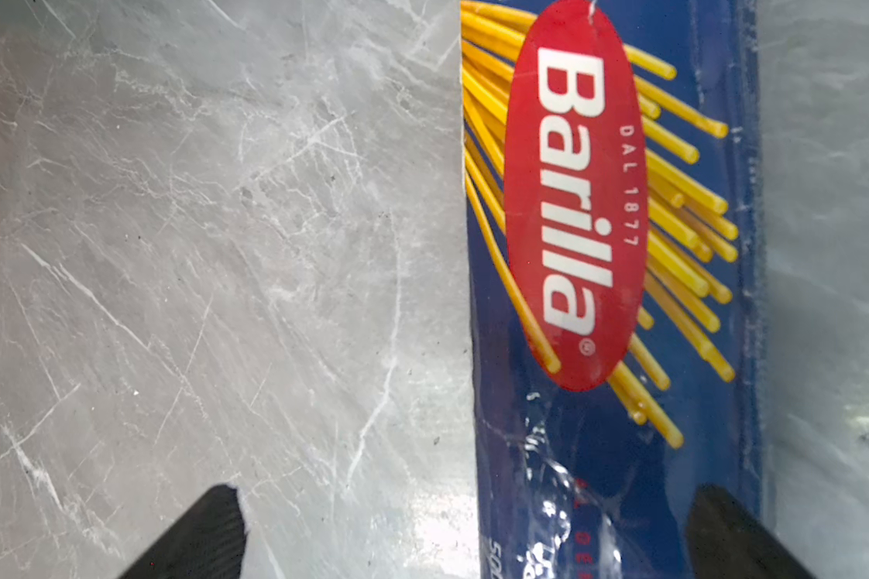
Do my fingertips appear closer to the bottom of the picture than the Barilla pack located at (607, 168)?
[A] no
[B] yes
[B]
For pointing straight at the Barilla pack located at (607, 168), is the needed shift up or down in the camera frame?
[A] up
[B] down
[A]
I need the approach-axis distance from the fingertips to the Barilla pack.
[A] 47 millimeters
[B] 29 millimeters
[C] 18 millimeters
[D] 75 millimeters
[A]
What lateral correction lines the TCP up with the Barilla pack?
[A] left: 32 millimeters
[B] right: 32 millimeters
[B]
